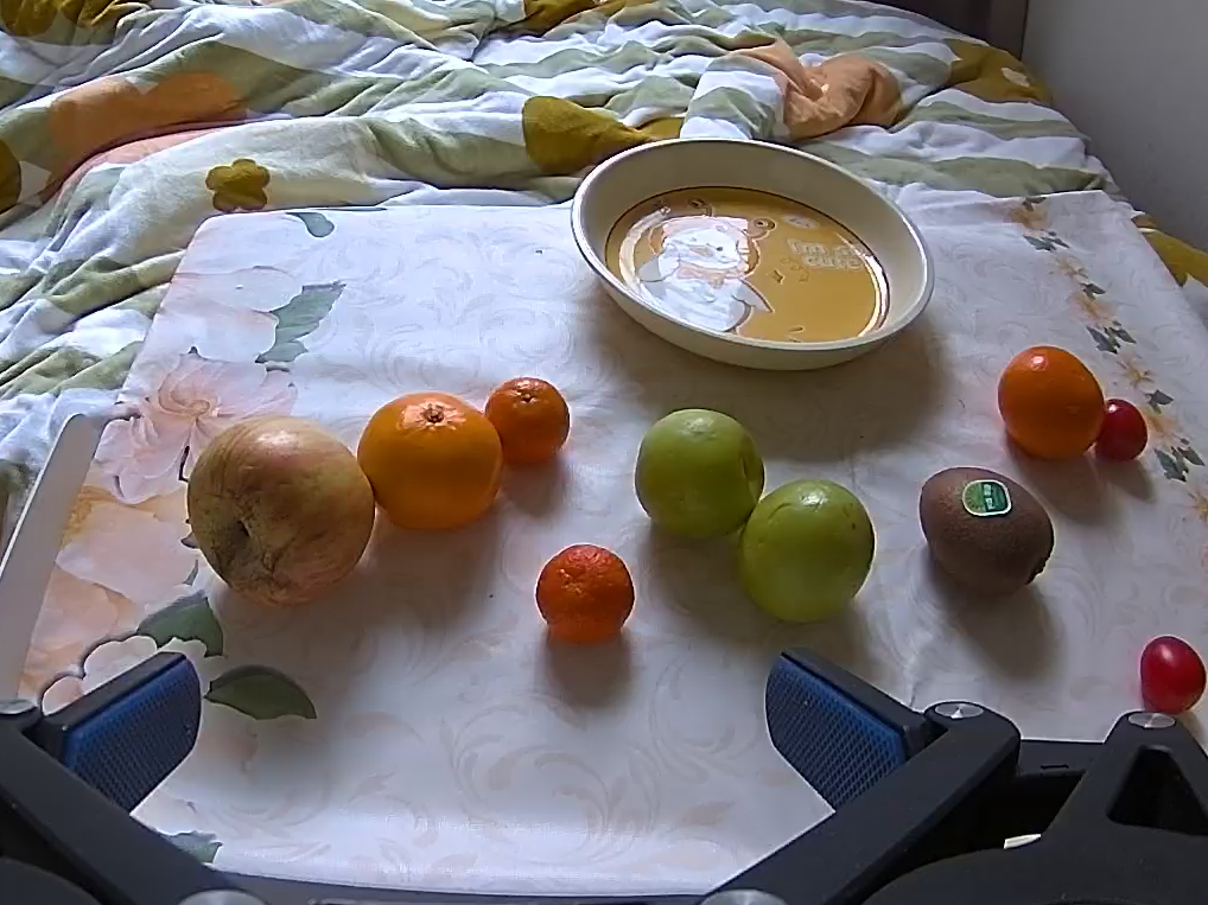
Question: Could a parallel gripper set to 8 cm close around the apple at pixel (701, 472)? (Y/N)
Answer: Y.

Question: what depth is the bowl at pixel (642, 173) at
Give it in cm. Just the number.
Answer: 49.7

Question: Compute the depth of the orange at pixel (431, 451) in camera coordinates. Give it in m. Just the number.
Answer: 0.336

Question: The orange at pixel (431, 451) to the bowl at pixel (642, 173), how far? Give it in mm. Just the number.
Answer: 257

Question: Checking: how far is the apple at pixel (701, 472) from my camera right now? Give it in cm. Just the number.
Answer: 32.6

